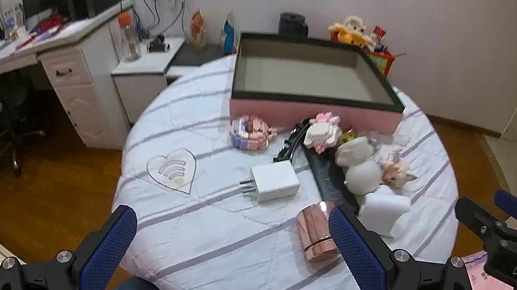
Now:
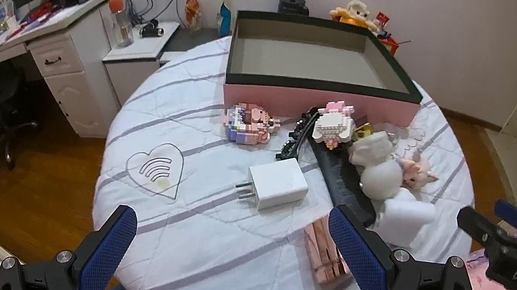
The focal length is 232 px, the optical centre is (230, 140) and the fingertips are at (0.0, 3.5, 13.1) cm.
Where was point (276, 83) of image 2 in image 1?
[275, 98]
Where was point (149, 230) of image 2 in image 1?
[167, 219]
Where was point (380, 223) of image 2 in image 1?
[362, 214]
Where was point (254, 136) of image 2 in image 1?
[255, 143]
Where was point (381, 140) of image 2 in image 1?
[361, 144]
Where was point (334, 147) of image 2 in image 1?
[322, 151]
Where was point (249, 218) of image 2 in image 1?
[250, 209]
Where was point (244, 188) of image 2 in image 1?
[246, 184]
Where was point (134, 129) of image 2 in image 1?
[152, 136]
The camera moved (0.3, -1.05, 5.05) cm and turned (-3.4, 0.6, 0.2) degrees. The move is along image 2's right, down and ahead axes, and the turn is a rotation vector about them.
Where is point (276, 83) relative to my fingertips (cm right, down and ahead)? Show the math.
Match in image 1: (275, 98)
Lens distortion: small
Corrected for the turn = (275, 98) rotated by (3.4, -0.6, -0.2) degrees = (273, 84)
Shift in x = 273 - 276 = -3 px, too small to triangulate
Depth by eye ~ 26.0 cm
Right of the camera ~ 5.4 cm
Down from the camera ~ -6.6 cm
Offset = (right, down, depth) - fingertips = (5.4, -6.6, 26.0) - (0.0, 3.5, 13.1) = (5.4, -10.1, 12.9) cm
Between the fingers? no
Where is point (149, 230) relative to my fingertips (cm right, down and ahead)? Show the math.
Match in image 1: (167, 219)
Lens distortion: too large to triangulate
Depth by eye ~ 19.7 cm
Right of the camera ~ -7.6 cm
Down from the camera ~ 8.5 cm
Offset = (right, down, depth) - fingertips = (-7.6, 8.5, 19.7) - (0.0, 3.5, 13.1) = (-7.6, 5.0, 6.6) cm
Between the fingers? no
